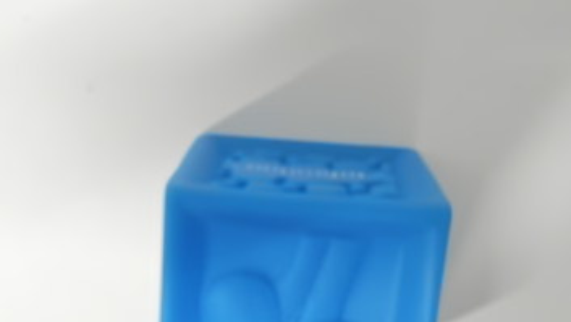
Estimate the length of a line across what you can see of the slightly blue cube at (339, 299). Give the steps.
True size ≈ 5.2 cm
Edges: (164, 288), (437, 306)
Apparent size = √((437 - 164)² + (306 - 288)²) = 274 px
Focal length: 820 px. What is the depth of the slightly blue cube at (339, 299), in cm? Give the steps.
Depth = focal length × true size / apparent size = 820 × 5.2 / 274 = 15.6 cm
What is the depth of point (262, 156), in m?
0.179
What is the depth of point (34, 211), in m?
0.201
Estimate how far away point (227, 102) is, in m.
0.193
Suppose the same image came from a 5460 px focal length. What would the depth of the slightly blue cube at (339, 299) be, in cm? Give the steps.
Depth = focal length × true size / apparent size = 5460 × 5.2 / 274 = 103.6 cm
